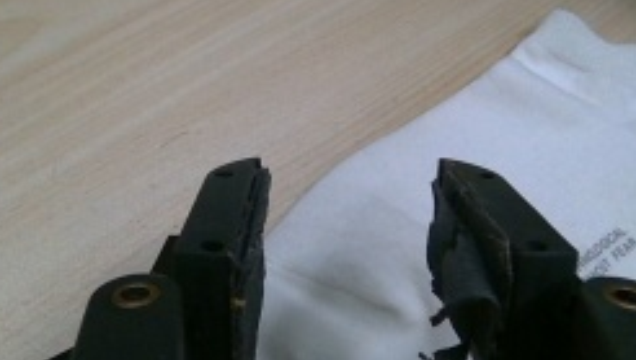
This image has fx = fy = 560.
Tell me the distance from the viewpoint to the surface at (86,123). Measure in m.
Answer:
approximately 0.151 metres
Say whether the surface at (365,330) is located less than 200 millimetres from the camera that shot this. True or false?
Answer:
true
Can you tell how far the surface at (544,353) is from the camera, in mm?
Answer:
approximately 75 millimetres
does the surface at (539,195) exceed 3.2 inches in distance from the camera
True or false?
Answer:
true
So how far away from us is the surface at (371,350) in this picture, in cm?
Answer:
approximately 13.1 centimetres
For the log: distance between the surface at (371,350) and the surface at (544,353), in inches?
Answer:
approximately 2.4 inches
